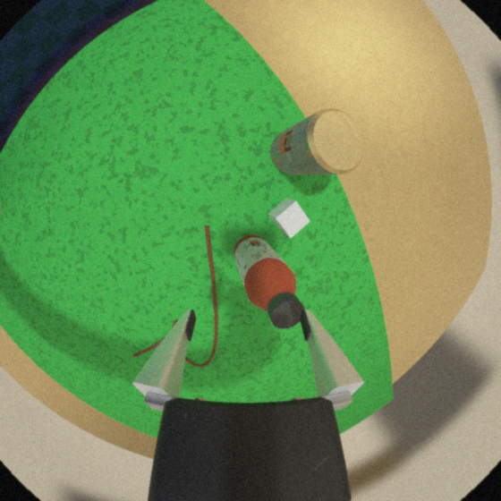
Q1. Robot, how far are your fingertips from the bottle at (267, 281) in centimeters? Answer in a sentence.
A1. The bottle at (267, 281) is located 6.6 centimetres from the end effector's fingertips.

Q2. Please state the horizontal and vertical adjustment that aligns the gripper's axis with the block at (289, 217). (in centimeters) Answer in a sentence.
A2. Aiming the tool tip at the block at (289, 217) without moving forward requires 5.5 centimetres to the right and 0.4 centimetres up.

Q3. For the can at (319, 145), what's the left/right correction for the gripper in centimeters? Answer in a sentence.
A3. Relative to the jaws, the side-to-side position of the can at (319, 145) is 6.3 centimetres to the right.

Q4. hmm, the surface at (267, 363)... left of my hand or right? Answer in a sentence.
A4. Relative to the gripper, the surface at (267, 363) is on the right.

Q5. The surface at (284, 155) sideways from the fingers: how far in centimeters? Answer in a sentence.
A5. With respect to the gripper tips, the lateral displacement of the surface at (284, 155) is 4.2 centimetres to the right.

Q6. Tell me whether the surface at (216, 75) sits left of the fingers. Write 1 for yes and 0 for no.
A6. 1

